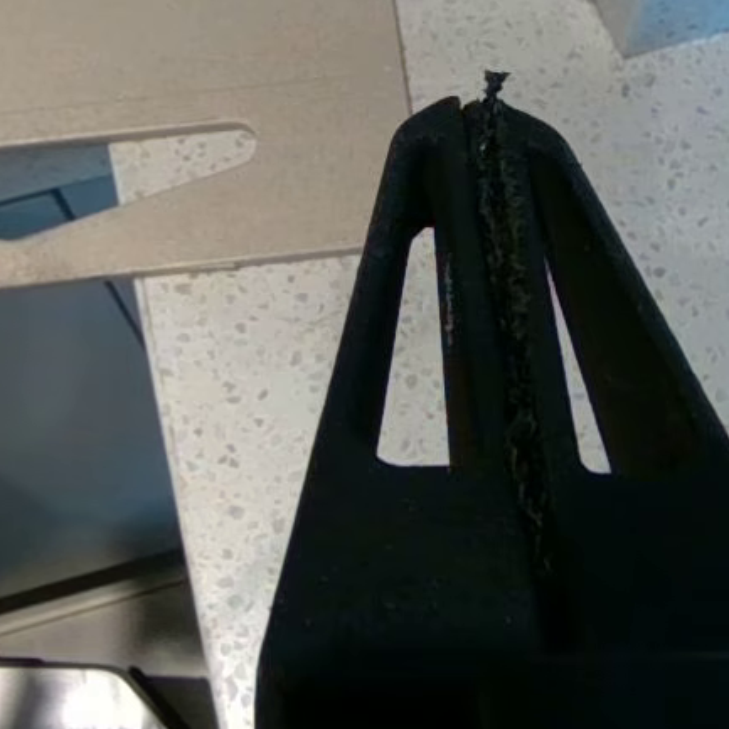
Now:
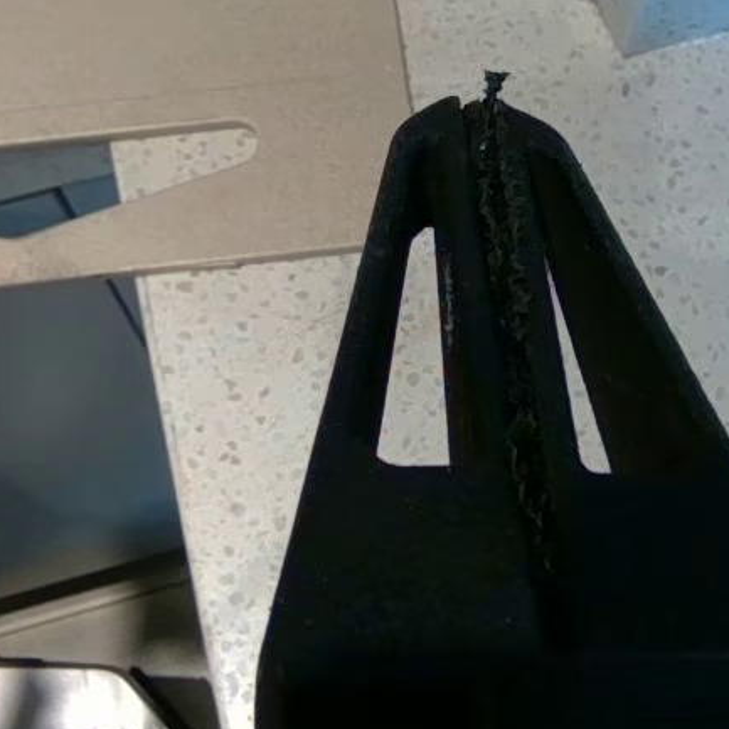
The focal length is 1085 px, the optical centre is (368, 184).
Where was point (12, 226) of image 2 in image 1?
[10, 228]
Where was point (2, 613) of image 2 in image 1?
[1, 613]
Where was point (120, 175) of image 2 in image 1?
[118, 177]
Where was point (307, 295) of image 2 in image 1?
[306, 297]
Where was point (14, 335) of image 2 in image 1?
[12, 336]
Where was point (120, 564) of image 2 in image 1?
[119, 564]
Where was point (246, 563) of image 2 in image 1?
[245, 566]
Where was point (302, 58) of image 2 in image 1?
[301, 59]
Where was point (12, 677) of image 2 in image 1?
[11, 677]
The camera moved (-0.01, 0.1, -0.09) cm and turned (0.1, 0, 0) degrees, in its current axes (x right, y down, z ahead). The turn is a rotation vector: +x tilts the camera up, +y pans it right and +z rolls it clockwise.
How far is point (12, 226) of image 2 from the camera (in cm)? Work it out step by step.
Same point in image 1: (10, 228)
Lens distortion: small
Corrected for the turn = (10, 228) rotated by (-0.1, 0, 0) degrees = (10, 230)
Shift in y = 230 - 226 = 4 px, too small to triangulate
Estimated depth: about 36.5 cm
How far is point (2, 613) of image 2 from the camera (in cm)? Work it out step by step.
Same point in image 1: (1, 613)
Lens distortion: small
Corrected for the turn = (1, 613) rotated by (-0.1, 0, 0) degrees = (1, 615)
Shift in y = 615 - 613 = 2 px, too small to triangulate
Estimated depth: about 118.7 cm
